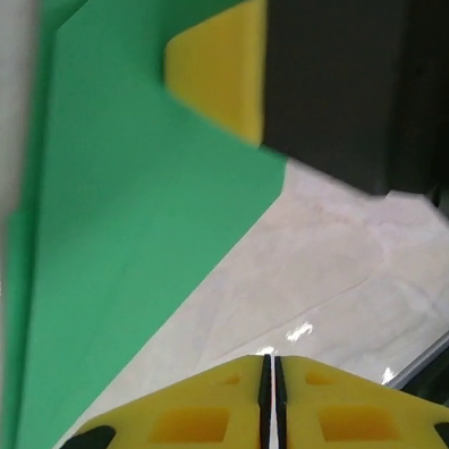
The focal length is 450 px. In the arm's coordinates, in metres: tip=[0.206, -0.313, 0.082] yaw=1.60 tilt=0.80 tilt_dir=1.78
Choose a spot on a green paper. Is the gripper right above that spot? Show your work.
Green paper: at (137, 196)
Going straight down, the gripper lands at: (119, 276)
Offset right in the image ≈ 0.009 m
Offset up in the image ≈ 0.024 m
Image right, in the arm's axes = (cos(yaw), sin(yaw)) = (cos(1.60), sin(1.60)) = (-0.029, 1.000)
Image up, in the arm's axes = (-sin(yaw), cos(yaw)) = (-1.000, -0.029)
Move = offset right * image right + offset up * image up = 0.009 * (-0.029, 1.000) + 0.024 * (-1.000, -0.029) = (-0.024, 0.008) m
New position = tip + move = (0.206, -0.313) + (-0.024, 0.008) = (0.182, -0.305) m
Distance to move = sqrt((-0.024)^2 + 0.008^2) = 0.025 m
Lined up (within 0.02 m)? 0.025 >= 0.02, so no
